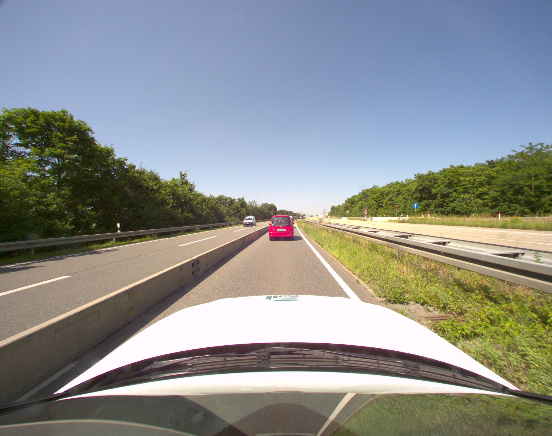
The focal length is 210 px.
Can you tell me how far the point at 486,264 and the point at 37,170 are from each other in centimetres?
2004

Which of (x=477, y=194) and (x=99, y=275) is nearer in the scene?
(x=99, y=275)

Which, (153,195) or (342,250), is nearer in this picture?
(342,250)

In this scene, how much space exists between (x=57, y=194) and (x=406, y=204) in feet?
171

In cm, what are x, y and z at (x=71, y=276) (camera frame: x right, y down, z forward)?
(-568, 159, 562)

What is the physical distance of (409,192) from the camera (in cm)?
4890

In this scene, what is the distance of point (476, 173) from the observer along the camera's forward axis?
33735mm

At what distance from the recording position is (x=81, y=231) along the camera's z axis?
14985mm

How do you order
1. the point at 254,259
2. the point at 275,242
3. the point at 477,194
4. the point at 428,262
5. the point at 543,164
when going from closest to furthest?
the point at 428,262
the point at 254,259
the point at 275,242
the point at 543,164
the point at 477,194

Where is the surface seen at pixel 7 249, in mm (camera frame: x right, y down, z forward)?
(-10108, 1199, 7659)

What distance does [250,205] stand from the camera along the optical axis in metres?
73.3

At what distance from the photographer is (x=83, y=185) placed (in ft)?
48.1

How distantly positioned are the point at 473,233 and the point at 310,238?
8.62 m

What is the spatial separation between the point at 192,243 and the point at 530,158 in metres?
42.3

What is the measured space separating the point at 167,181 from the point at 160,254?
65.4ft

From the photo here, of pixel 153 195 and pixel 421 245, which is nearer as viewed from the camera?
pixel 421 245

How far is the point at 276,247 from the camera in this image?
10303 millimetres

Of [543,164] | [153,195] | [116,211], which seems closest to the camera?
[116,211]

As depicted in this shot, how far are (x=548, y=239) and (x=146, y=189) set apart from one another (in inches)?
1040

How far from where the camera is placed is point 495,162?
39852 mm

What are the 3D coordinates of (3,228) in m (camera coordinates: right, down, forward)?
(-11.81, 0.49, 8.84)

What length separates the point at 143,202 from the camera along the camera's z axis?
18745 mm

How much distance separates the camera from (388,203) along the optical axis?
5493 centimetres
